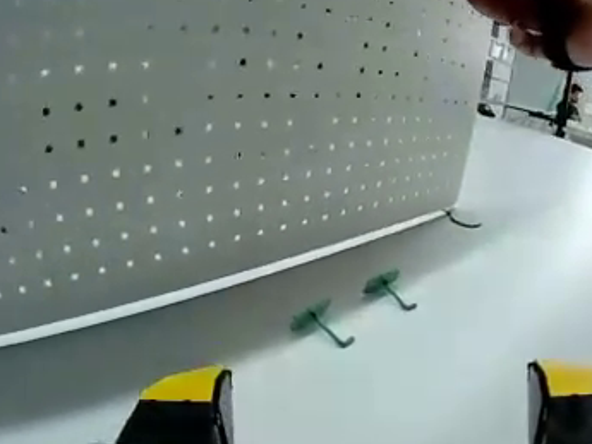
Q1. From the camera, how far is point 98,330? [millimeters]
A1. 277

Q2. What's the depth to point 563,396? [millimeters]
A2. 70

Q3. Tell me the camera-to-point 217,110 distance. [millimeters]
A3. 273

